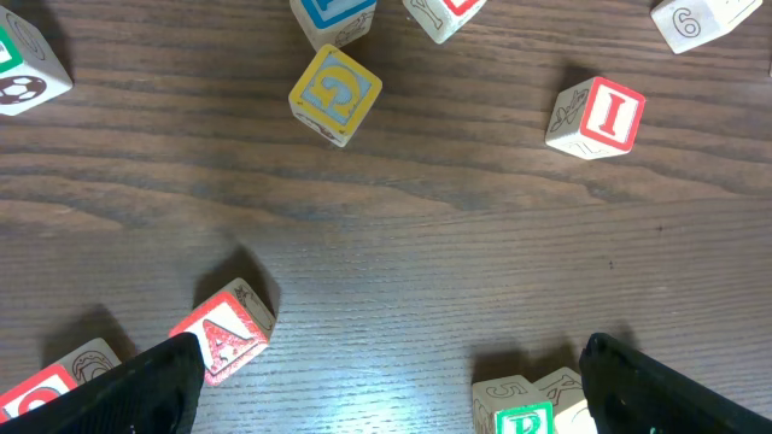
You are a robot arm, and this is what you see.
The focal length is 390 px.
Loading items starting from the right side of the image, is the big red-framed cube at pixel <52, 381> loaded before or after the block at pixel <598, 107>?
after
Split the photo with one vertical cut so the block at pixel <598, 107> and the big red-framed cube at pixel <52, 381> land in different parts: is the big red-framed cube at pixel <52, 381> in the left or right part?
left
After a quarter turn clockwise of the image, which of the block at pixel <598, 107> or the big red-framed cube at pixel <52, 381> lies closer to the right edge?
the block
